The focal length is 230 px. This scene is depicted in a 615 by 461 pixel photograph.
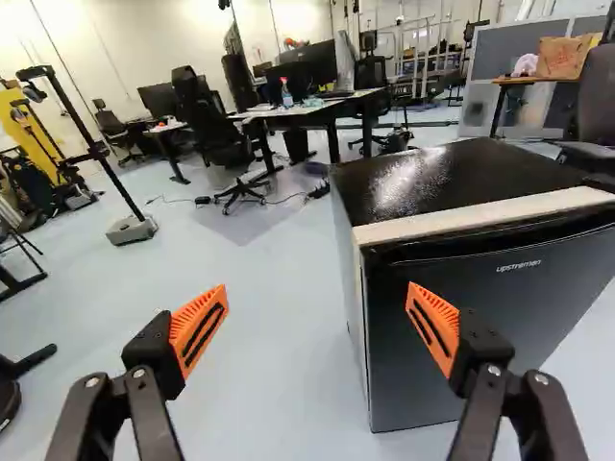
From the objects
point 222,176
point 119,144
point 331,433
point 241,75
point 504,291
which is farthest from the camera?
point 119,144

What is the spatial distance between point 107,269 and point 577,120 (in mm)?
3185

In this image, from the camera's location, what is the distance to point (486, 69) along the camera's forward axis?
8.450 feet

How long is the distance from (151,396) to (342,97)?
2.353 meters

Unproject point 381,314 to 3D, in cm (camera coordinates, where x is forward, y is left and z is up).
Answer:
(39.9, -11.3, -13.0)

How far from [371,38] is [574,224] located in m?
3.089

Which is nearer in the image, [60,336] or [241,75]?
[60,336]

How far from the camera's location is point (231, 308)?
1.316 m

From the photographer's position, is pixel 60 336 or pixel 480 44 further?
pixel 480 44

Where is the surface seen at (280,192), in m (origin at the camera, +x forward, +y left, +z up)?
(2.579, 0.413, 0.533)

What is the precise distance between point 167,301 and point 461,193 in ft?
5.467

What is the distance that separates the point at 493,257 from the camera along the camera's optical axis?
1.107ft

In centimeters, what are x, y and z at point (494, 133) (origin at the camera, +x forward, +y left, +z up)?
(265.0, -207.6, 124.3)

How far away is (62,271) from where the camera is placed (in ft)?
6.468

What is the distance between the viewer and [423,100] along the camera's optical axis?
496.2 cm

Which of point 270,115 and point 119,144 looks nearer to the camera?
point 270,115

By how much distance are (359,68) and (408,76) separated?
323.2cm

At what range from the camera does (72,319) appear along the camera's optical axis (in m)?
1.457

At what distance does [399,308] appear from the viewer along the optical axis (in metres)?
0.391

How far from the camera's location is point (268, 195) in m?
2.566

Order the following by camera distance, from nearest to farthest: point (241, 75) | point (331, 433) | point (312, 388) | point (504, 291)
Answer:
point (504, 291), point (331, 433), point (312, 388), point (241, 75)

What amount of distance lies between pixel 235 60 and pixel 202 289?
12.670 ft

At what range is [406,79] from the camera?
4926 mm
